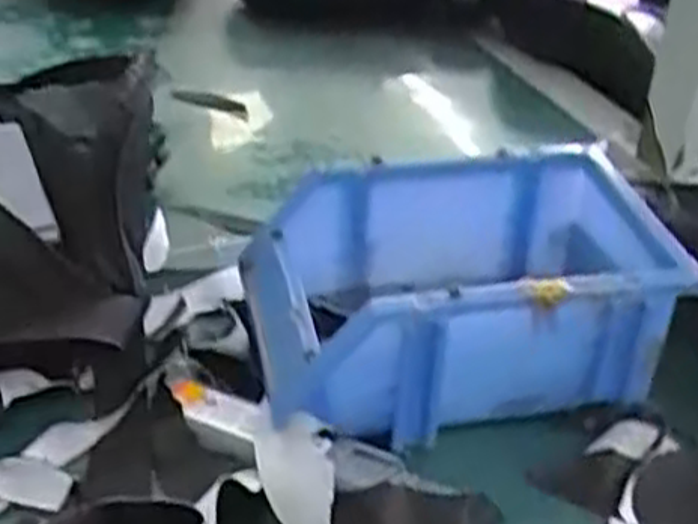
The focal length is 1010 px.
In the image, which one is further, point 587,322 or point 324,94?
point 324,94

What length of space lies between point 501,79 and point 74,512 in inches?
22.43

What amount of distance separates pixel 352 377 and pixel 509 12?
1.862 ft

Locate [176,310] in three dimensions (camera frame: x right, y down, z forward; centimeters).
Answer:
(-8.7, 2.5, 50.7)

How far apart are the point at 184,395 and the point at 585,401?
0.174 m

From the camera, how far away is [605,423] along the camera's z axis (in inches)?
17.32

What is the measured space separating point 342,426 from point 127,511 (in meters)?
0.096

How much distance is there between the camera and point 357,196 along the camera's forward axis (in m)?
0.492

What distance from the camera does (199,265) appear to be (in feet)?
1.784

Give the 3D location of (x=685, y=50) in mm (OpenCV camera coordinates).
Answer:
(198, -125, 601)

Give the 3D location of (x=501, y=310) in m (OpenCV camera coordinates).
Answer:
(0.061, 0.020, 0.406)

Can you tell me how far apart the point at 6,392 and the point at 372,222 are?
0.191 metres

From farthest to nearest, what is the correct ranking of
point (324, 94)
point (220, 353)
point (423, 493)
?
point (324, 94) → point (220, 353) → point (423, 493)

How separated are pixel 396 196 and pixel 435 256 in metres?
0.047

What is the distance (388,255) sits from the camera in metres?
0.520

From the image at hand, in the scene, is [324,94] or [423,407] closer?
[423,407]

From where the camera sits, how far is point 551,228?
52.6cm

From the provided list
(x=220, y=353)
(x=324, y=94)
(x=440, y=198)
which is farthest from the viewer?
(x=324, y=94)

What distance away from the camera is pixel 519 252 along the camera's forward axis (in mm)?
533

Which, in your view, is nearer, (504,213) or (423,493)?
(423,493)

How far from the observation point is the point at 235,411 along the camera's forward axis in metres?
0.431

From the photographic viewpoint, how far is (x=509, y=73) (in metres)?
0.835

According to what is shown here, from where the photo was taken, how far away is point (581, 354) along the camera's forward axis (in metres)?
0.429
